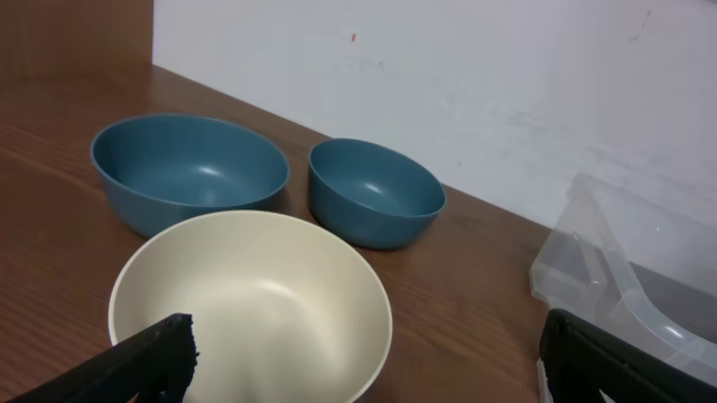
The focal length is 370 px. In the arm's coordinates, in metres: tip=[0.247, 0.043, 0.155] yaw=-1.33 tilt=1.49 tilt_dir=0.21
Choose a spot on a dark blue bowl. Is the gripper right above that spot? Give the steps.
Dark blue bowl: at (185, 166)
Spot straight below the gripper: below the picture
Error right in the picture ≈ -0.153 m
Error up in the picture ≈ 0.299 m
Picture right, in the arm's axes = (cos(yaw), sin(yaw)) = (cos(-1.33), sin(-1.33)) = (0.238, -0.971)
Picture up, in the arm's axes = (-sin(yaw), cos(yaw)) = (0.971, 0.238)
Move = error right * picture right + error up * picture up = -0.153 * (0.238, -0.971) + 0.299 * (0.971, 0.238) = (0.254, 0.220) m
Goal = tip + move = (0.247, 0.043) + (0.254, 0.220) = (0.501, 0.263) m
Length of the move = sqrt(0.254^2 + 0.220^2) = 0.336 m
Lined up (within 0.02 m)? 0.336 >= 0.02, so no
